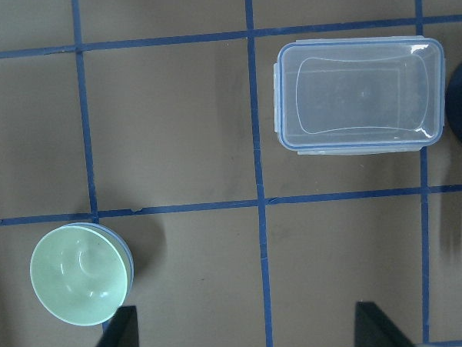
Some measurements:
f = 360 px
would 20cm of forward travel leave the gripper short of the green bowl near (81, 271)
Yes
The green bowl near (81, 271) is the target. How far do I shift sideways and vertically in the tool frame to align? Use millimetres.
left 213; down 106
